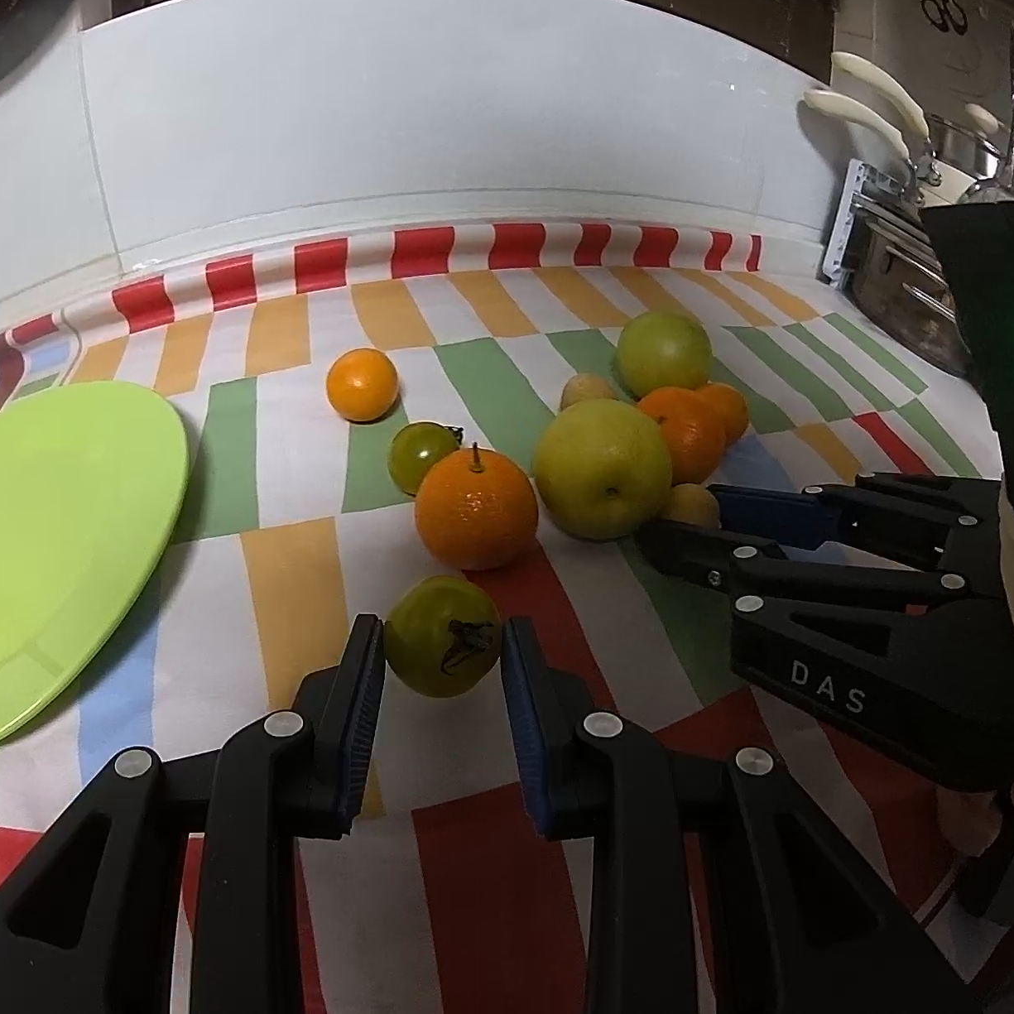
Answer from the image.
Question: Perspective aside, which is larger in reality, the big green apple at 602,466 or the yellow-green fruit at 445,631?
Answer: The big green apple.

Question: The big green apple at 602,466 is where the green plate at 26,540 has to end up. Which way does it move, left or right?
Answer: Right.

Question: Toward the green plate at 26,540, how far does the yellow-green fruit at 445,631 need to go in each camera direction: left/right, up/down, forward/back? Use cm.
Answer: 18.8 cm left, then 1.1 cm up, then 6.4 cm forward.

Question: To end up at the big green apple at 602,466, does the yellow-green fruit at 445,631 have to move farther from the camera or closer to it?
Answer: Farther.

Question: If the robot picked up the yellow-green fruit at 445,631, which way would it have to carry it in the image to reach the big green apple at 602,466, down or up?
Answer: Up.

